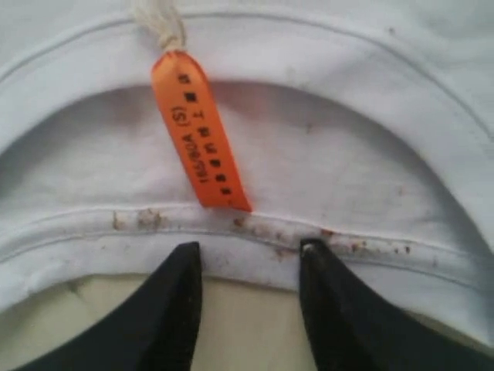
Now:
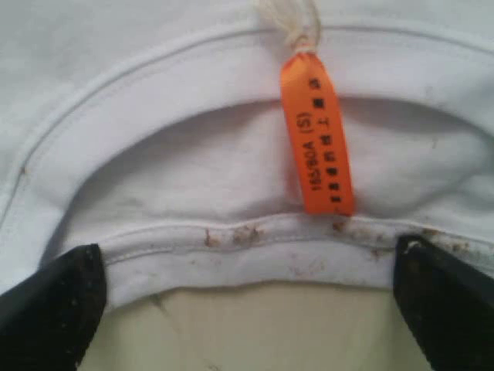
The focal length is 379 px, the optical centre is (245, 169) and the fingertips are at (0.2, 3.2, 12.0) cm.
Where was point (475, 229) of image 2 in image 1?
[371, 225]
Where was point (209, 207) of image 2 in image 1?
[115, 191]
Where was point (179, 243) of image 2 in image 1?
[90, 228]
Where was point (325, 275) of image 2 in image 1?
[231, 271]
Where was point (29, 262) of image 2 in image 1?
out of view
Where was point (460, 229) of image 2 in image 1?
[357, 227]
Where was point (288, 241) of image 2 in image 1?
[193, 232]
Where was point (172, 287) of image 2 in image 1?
[85, 273]
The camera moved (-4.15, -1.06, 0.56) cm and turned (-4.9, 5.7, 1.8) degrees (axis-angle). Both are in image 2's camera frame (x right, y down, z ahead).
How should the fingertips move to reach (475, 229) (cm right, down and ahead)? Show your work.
Match in image 1: (371, 225)
Lens distortion: small
With the camera's turn undone = (371, 225) rotated by (4.9, -5.7, -1.8) degrees = (331, 188)
Disparity in x = 331 − 475 = -144 px
Pixels from centre = 331 − 245 = 86 px
Depth = (focal length × move right − pixels from centre × move ahead) / disparity = (379 × (-4.15) − 86 × 0.56) / (-144) = (-1572.85 − 48.16) / (-144) = -1621.01 / (-144) = 11.3 cm
Right of the camera = (x − centre x) × depth / focal length = (475 − 245) × 11.3 / 379 = 6.9 cm
Down from the camera = (y − centre y) × depth / focal length = (229 − 169) × 11.3 / 379 = 1.8 cm
Offset = (right, down, depth) − fingertips = (6.9, 1.8, 11.3) − (0.2, 3.2, 12.0) = (6.7, -1.4, -0.7) cm
Between the fingers? no
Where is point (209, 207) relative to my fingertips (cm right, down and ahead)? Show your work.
Match in image 1: (115, 191)
Lens distortion: small
With the camera's turn undone = (115, 191) rotated by (4.9, -5.7, -1.8) degrees = (72, 164)
Disparity in x = 72 − 209 = -137 px
Pixels from centre = 72 − 245 = -173 px
Depth = (focal length × move right − pixels from centre × move ahead) / disparity = (379 × (-4.15) − (-173) × 0.56) / (-137) = (-1572.85 − (-96.88)) / (-137) = -1475.97 / (-137) = 10.8 cm
Right of the camera = (x − centre x) × depth / focal length = (209 − 245) × 10.8 / 379 = -1.0 cm
Down from the camera = (y − centre y) × depth / focal length = (207 − 169) × 10.8 / 379 = 1.1 cm
Offset = (right, down, depth) − fingertips = (-1.0, 1.1, 10.8) − (0.2, 3.2, 12.0) = (-1.2, -2.1, -1.2) cm
Between the fingers? no
